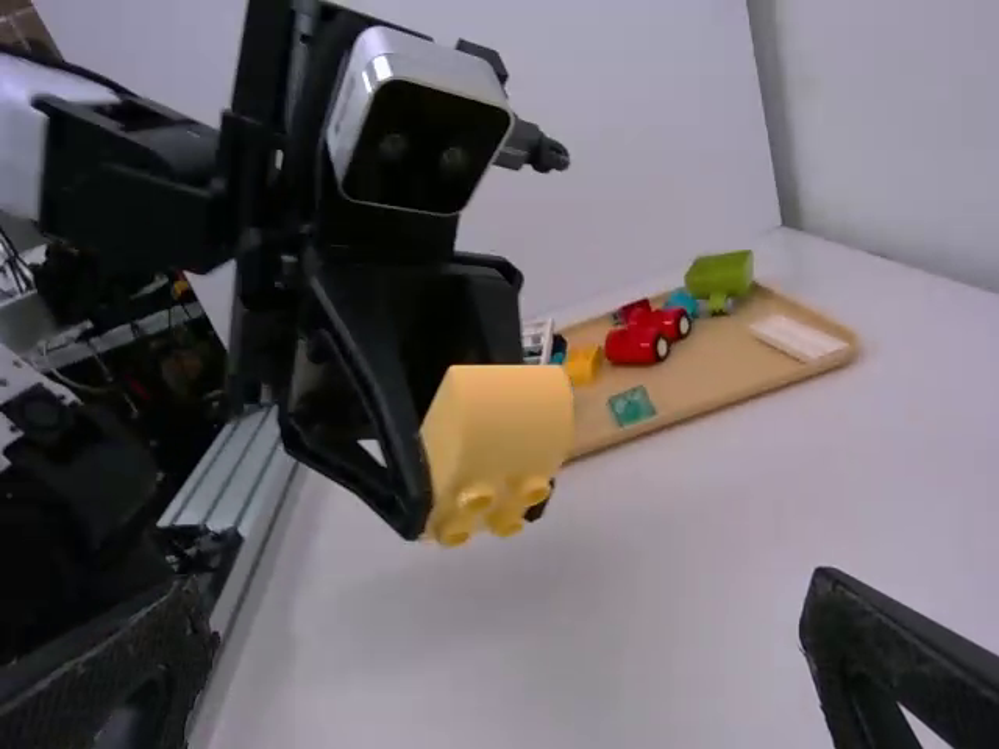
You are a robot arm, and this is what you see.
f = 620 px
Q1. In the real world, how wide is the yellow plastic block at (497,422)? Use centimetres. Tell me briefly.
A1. The yellow plastic block at (497,422): about 3.3 cm.

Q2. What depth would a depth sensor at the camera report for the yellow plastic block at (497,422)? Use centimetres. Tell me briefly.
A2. Approximately 13.9 cm.

